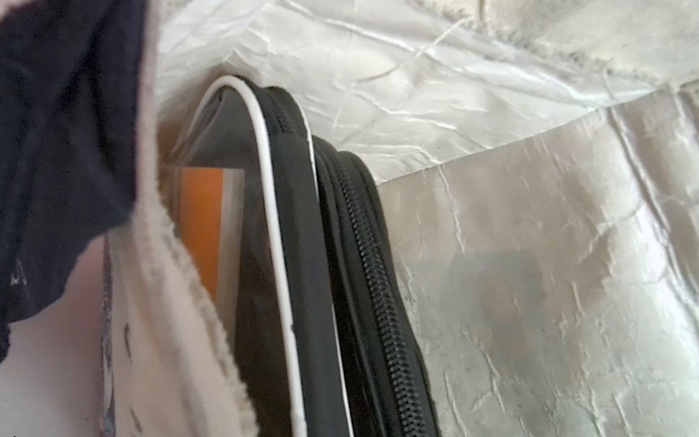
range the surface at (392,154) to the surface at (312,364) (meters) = 0.13
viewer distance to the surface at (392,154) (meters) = 0.24
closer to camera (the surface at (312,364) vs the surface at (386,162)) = surface at (312,364)
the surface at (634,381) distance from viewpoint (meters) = 0.23
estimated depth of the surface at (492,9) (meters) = 0.14
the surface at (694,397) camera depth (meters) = 0.22
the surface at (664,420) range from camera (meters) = 0.23
